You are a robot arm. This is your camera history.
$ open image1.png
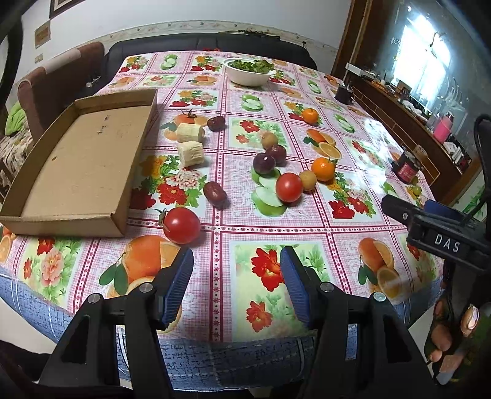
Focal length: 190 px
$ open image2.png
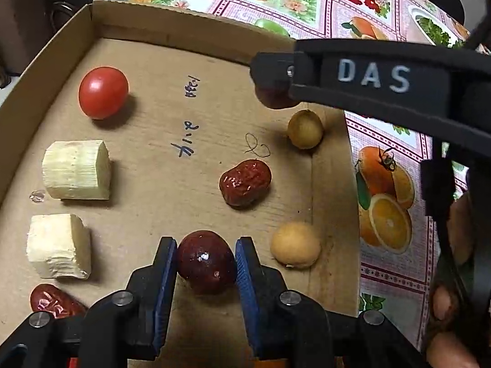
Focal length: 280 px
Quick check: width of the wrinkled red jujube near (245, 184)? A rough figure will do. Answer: 0.03 m.
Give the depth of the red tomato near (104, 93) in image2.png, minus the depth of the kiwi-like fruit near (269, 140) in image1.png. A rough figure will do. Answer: -0.10 m.
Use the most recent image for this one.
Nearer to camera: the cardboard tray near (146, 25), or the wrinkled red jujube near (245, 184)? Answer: The wrinkled red jujube.
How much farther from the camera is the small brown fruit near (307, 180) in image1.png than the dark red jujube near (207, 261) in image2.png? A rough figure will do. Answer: 0.11 m.
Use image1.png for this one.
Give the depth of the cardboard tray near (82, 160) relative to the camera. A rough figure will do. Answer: 0.20 m.
